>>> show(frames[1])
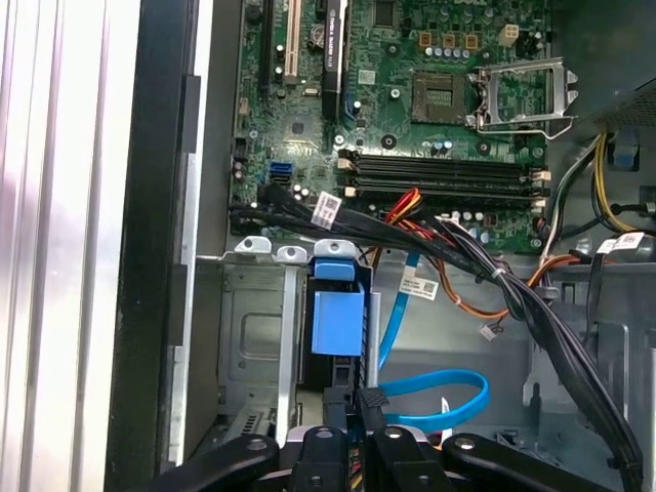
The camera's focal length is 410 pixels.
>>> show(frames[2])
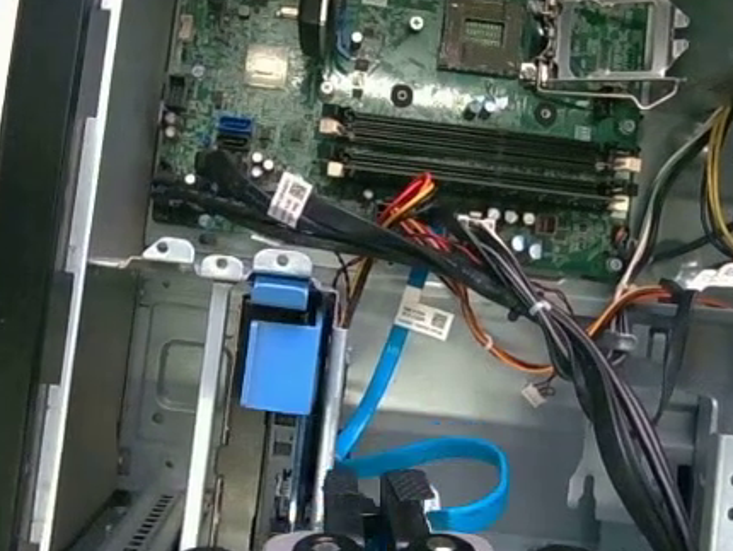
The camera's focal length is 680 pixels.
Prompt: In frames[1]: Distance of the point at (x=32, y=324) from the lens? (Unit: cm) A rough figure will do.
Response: Somewhere near 32 cm.

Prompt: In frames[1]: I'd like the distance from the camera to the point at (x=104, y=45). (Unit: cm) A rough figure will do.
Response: That's 33 cm.

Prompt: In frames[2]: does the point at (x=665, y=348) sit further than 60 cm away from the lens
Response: nope

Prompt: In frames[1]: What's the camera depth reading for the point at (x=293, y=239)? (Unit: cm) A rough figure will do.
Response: Looks like 31 cm.

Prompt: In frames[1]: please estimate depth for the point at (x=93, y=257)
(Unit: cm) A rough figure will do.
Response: The point at (x=93, y=257) sits about 33 cm away.

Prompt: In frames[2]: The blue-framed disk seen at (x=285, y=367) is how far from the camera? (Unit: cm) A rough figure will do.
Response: Its depth is about 20 cm.

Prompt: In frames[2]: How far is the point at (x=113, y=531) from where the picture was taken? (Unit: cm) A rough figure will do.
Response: Roughly 29 cm from the viewpoint.

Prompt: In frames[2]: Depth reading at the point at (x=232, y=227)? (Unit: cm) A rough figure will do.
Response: It's roughly 34 cm from the lens.

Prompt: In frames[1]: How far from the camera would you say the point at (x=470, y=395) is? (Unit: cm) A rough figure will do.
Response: The camera is 32 cm from the point at (x=470, y=395).

